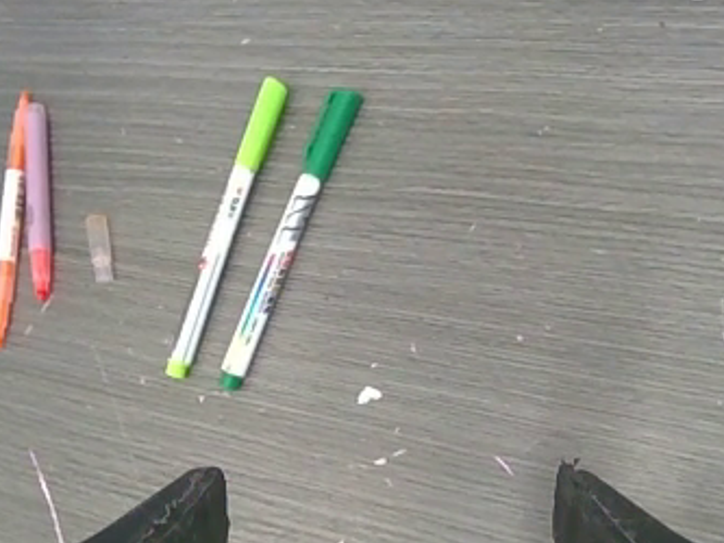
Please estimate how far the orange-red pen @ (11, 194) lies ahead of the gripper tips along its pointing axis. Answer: about 27.2 centimeters
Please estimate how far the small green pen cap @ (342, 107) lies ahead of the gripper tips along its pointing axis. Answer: about 24.7 centimeters
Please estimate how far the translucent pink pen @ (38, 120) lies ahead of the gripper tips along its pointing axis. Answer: about 30.3 centimeters
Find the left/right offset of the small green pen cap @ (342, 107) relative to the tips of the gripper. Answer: left 2.1 centimeters
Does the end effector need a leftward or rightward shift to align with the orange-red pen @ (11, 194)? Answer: left
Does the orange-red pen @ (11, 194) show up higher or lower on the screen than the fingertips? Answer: higher
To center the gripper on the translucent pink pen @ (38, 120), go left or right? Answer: left
